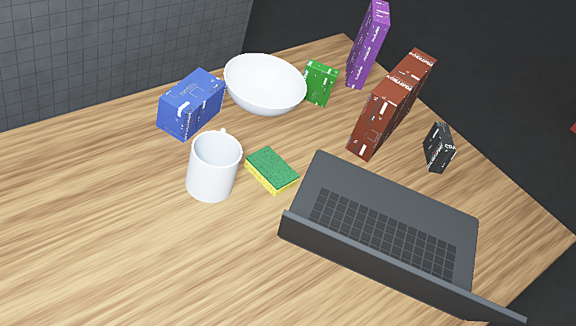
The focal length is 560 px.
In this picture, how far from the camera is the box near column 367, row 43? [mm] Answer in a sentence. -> The image puts the box near column 367, row 43 at a depth of 1178 millimetres.
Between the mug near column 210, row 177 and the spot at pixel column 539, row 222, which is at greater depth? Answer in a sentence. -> Looking at the mug near column 210, row 177 and the spot at pixel column 539, row 222, the one further back is the spot at pixel column 539, row 222.
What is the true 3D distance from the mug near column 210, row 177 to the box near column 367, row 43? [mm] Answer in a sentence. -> Going straight from the mug near column 210, row 177 to the box near column 367, row 43 covers 487 millimetres.
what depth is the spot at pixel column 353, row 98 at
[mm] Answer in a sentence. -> From where the picture was taken, the spot at pixel column 353, row 98 is about 1240 millimetres away.
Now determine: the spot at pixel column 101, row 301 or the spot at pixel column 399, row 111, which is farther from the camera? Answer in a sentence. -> Of the two, the spot at pixel column 101, row 301 and the spot at pixel column 399, row 111, the farther is the spot at pixel column 399, row 111.
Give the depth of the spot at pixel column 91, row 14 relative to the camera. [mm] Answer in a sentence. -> The z-distance from the camera to the spot at pixel column 91, row 14 is 1326 millimetres.
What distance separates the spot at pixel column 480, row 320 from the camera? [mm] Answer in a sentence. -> The camera sees the spot at pixel column 480, row 320 at a depth of 848 millimetres.
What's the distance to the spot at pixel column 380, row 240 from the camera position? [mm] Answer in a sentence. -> The z-distance from the camera to the spot at pixel column 380, row 240 is 971 millimetres.
